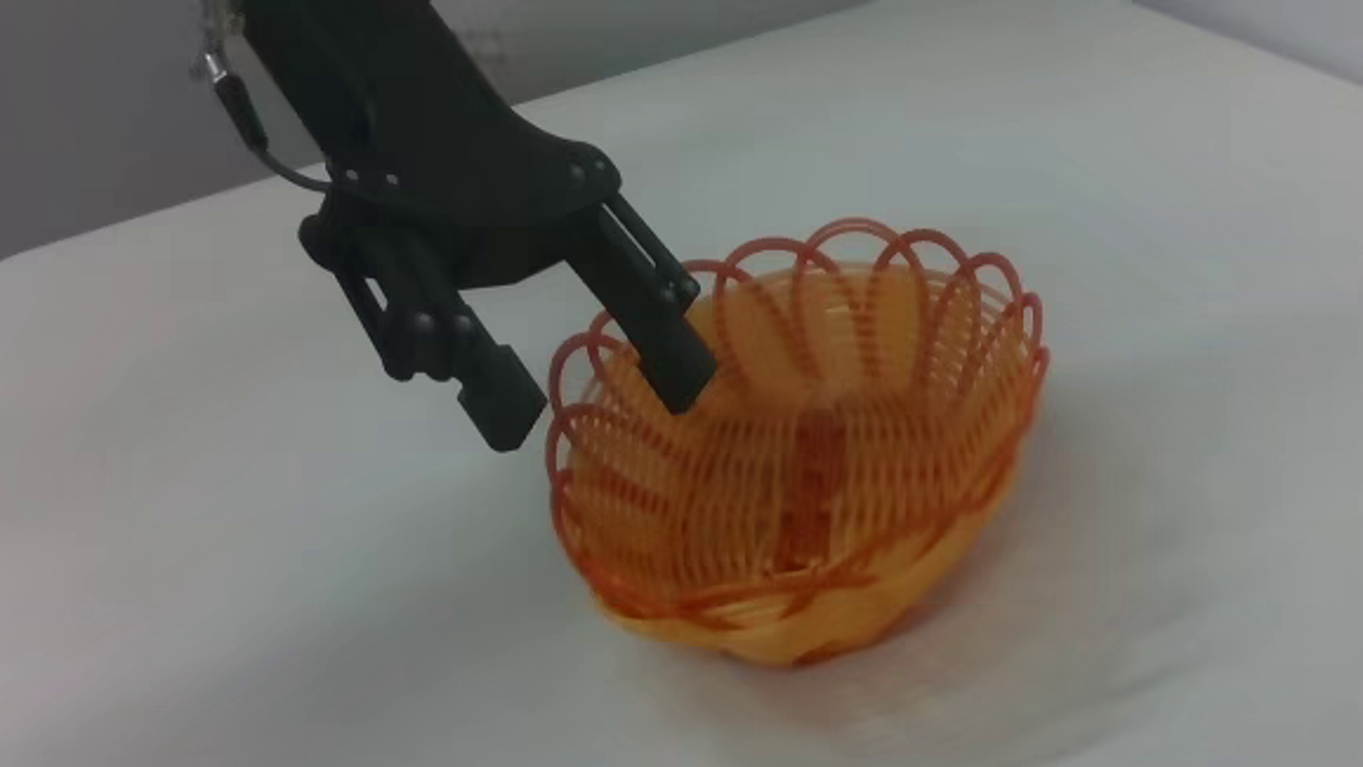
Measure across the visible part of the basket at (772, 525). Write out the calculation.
Physical size: about 14.0 cm
Opposite edges: (553, 506), (1038, 391)
Apparent size = sqrt((1038 - 553)^2 + (506 - 391)^2) = 498 px
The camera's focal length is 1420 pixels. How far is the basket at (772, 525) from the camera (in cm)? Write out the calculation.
Depth = focal length * physical size / apparent size = 1420 * 14.0 / 498 = 39.9 cm
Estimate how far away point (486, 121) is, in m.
0.351
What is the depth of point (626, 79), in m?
0.793
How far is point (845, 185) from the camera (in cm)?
61.7
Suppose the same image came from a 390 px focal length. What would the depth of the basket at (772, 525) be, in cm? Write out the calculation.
Depth = focal length * physical size / apparent size = 390 * 14.0 / 498 = 11.0 cm
